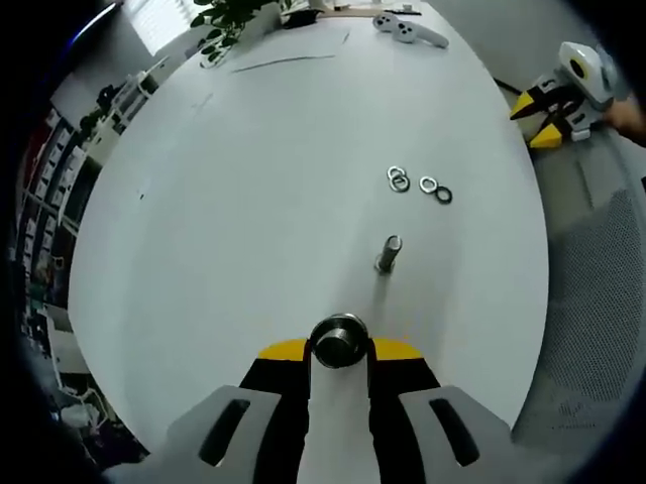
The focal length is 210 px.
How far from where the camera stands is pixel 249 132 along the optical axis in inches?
9.37

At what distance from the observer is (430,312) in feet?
0.506

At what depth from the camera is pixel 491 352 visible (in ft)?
0.439

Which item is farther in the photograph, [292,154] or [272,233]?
[292,154]

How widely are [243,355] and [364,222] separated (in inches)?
6.41

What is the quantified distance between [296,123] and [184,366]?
1.035 feet

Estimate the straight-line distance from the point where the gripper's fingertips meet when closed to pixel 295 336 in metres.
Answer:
0.055

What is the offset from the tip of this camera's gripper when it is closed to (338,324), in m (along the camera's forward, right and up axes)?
(0.001, 0.005, 0.002)

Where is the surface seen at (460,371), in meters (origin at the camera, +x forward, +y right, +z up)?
(0.135, 0.108, -0.107)

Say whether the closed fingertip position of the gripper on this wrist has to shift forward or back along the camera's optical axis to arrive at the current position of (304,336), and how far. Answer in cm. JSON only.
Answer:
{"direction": "forward", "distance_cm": 3.8}

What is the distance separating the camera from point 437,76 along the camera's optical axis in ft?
0.778

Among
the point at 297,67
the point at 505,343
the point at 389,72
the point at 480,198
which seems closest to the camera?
the point at 505,343

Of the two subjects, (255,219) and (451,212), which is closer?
(451,212)

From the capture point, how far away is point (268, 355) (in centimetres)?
8.5

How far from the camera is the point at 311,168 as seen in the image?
20.5 centimetres

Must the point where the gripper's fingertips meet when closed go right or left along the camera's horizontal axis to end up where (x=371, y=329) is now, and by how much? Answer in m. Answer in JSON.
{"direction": "right", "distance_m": 0.032}

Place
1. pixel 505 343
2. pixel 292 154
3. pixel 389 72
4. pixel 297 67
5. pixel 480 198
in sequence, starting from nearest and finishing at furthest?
pixel 505 343, pixel 480 198, pixel 292 154, pixel 389 72, pixel 297 67

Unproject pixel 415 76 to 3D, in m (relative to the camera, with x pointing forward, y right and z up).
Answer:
(0.239, 0.128, 0.269)

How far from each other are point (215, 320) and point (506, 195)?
1.070 ft

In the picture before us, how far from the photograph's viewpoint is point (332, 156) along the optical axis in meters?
0.207

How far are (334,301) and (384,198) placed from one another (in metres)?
0.101

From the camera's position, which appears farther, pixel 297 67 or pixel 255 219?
pixel 297 67

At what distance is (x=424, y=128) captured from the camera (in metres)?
0.205

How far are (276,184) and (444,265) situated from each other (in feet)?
0.583

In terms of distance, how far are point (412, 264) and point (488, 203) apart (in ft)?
0.353

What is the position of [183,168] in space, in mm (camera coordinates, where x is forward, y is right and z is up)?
(242, -224, 114)

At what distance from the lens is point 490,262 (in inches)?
6.15
